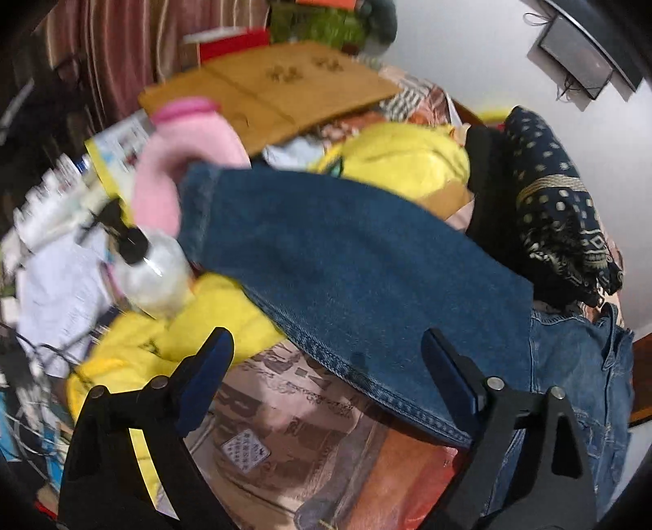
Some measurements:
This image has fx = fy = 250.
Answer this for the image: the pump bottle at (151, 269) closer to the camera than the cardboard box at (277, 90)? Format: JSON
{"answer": true}
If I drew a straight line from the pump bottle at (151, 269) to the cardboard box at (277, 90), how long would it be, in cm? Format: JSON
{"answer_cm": 37.6}
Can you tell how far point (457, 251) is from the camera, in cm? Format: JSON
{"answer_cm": 20.5}
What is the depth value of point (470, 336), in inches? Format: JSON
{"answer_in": 7.2}
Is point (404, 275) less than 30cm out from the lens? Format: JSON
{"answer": true}
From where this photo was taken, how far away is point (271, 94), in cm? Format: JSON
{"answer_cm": 35.6}
